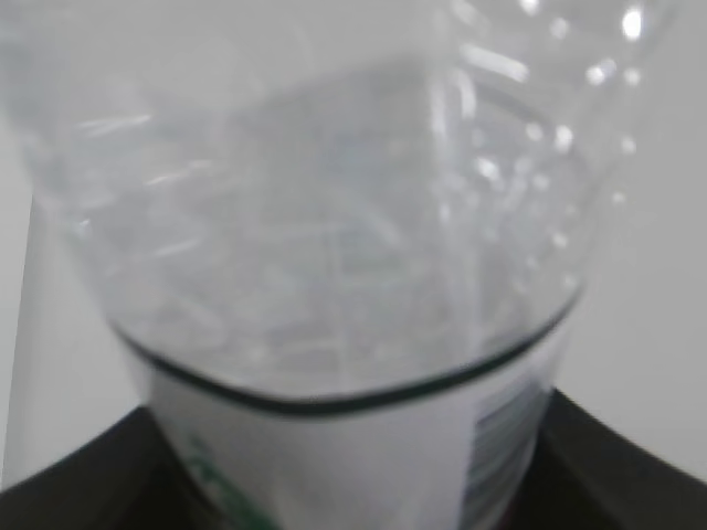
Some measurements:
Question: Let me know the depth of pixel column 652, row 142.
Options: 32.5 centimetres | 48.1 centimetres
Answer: 32.5 centimetres

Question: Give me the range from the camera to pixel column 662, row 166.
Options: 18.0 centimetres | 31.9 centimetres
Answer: 31.9 centimetres

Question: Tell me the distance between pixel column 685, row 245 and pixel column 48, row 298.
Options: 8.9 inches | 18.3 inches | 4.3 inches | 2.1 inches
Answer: 18.3 inches

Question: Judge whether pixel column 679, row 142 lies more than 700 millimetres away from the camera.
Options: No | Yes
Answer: No

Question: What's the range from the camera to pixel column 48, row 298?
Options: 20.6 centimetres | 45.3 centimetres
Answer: 45.3 centimetres

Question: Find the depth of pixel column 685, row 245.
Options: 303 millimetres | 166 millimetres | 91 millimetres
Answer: 303 millimetres

